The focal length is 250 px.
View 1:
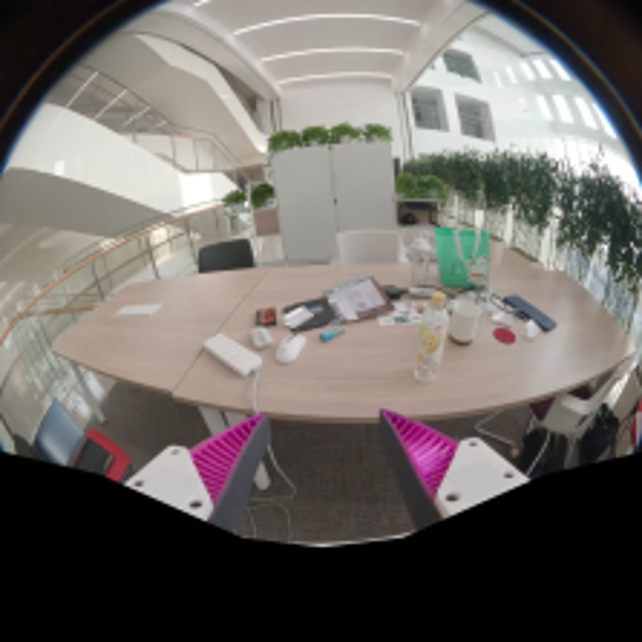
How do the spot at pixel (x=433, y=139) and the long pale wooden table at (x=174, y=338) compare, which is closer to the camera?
the long pale wooden table at (x=174, y=338)
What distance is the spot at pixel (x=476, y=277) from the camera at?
92.8 cm
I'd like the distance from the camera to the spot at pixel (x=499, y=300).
86.4 cm
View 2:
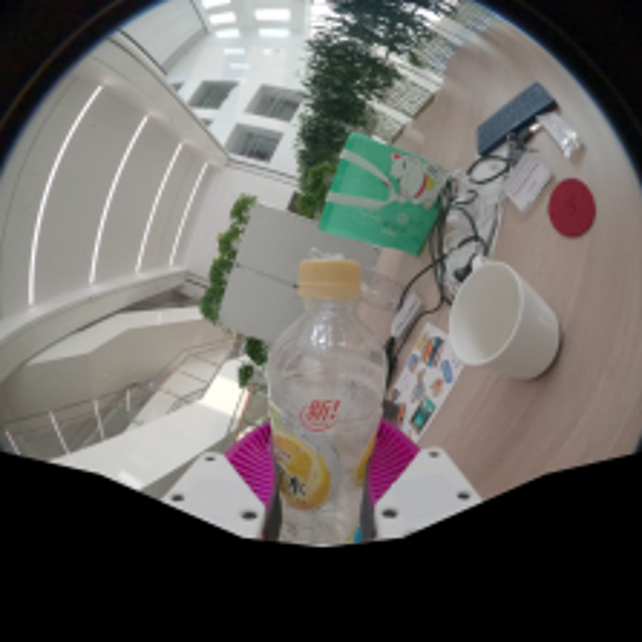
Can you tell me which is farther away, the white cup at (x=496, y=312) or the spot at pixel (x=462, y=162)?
the spot at pixel (x=462, y=162)
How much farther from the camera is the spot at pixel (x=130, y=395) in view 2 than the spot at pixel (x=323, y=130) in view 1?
236.6 cm
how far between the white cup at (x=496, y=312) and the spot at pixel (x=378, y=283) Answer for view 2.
35.8 cm
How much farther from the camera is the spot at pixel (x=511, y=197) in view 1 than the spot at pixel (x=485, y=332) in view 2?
224.3 cm
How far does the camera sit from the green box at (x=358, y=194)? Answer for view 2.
48.7 cm
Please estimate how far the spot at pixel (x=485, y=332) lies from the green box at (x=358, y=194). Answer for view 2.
40.3 cm
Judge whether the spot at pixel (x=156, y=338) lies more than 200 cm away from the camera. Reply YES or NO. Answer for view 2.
YES
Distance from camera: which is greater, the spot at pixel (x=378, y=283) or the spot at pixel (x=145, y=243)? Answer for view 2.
the spot at pixel (x=145, y=243)
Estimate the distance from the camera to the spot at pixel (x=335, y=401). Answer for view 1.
56.3 cm
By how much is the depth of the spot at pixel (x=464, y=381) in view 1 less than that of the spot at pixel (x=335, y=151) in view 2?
317.1 cm
